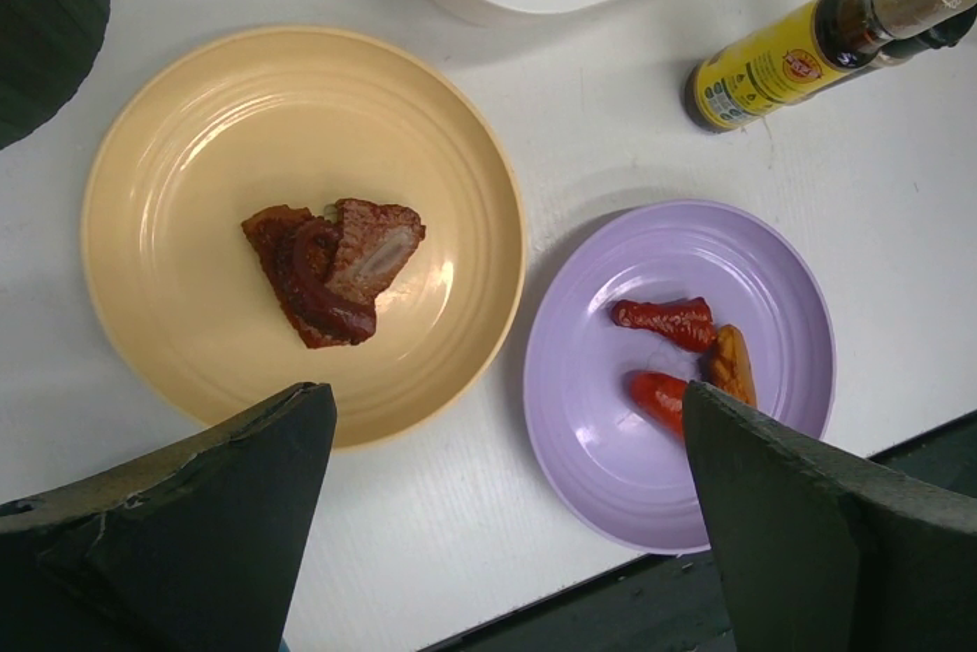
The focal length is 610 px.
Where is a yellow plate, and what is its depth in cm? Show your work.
Location: (299, 116)
Edges: (85, 195), (523, 270)
Size in pixels = √((523 - 85)² + (270 - 195)²) = 444 px
Actual size ≈ 19.8 cm
Depth = focal length × actual size / size in pixels = 610 × 19.8 / 444 = 27.2 cm
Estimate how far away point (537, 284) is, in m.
0.340
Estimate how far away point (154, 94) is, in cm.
26.2
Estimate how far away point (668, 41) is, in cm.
35.6
